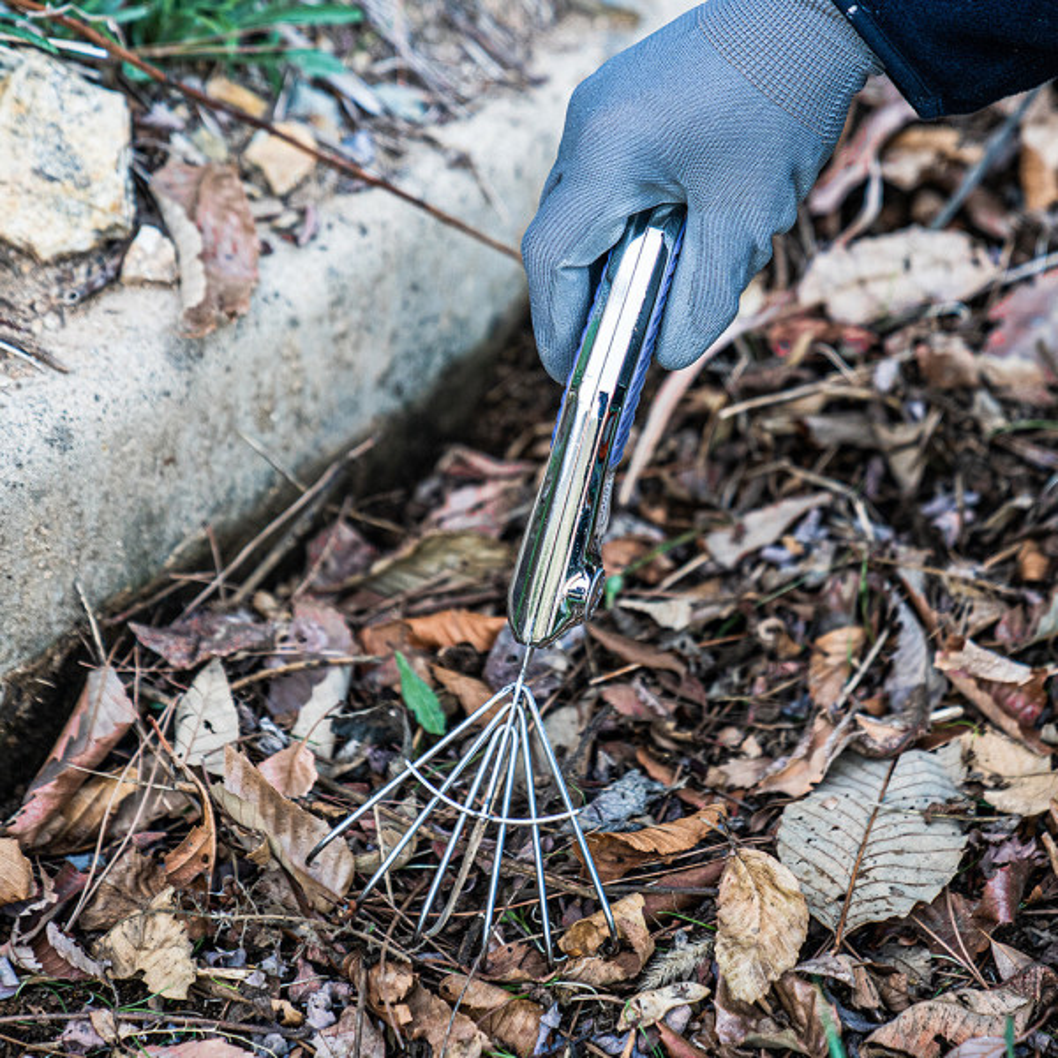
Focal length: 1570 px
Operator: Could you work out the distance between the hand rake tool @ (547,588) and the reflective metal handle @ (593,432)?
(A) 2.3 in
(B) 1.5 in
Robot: (A) 2.3 in
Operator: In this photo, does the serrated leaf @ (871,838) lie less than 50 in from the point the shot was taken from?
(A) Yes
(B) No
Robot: (A) Yes
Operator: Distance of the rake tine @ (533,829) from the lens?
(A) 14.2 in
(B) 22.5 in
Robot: (B) 22.5 in
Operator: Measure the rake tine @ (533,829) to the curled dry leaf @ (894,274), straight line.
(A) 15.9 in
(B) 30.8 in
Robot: (A) 15.9 in
